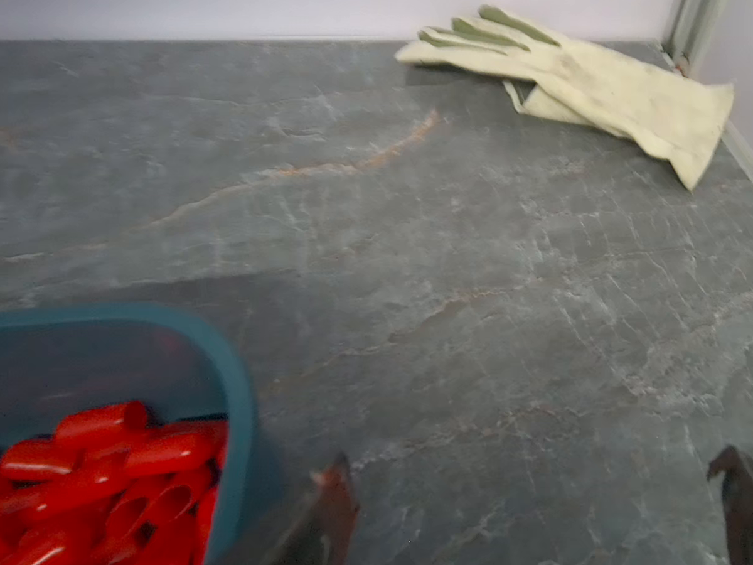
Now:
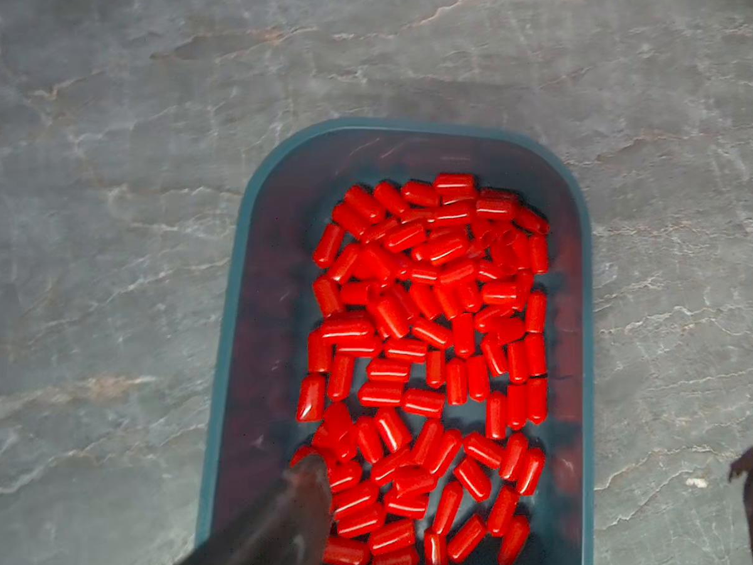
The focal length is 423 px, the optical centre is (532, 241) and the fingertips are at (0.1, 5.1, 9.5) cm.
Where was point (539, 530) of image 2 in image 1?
out of view
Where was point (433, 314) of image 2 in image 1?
out of view
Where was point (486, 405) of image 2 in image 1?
out of view
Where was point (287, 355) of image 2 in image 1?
out of view
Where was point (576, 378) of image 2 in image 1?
out of view
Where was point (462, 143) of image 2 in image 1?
[85, 345]
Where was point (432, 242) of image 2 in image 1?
[20, 551]
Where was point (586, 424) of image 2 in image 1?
out of view
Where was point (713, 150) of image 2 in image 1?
[559, 295]
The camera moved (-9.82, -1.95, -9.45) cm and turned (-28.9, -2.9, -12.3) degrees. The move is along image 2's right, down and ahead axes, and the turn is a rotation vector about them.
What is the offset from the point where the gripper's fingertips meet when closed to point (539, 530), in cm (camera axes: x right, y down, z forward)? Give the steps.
Same point in image 1: out of view, so can't triangulate
Depth by eye ~ 24.1 cm
Right of the camera ~ 0.4 cm
Down from the camera ~ 15.4 cm
From the fingertips = (right, down, depth) - fingertips = (0.4, 15.4, 24.1) - (0.1, 5.1, 9.5) = (0.3, 10.3, 14.6) cm
Between the fingers? no
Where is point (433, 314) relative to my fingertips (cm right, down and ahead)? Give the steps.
Same point in image 1: out of view, so can't triangulate
Depth by eye ~ 24.5 cm
Right of the camera ~ -5.8 cm
Down from the camera ~ 3.9 cm
From the fingertips = (right, down, depth) - fingertips = (-5.8, 3.9, 24.5) - (0.1, 5.1, 9.5) = (-5.9, -1.2, 15.0) cm
Between the fingers? no
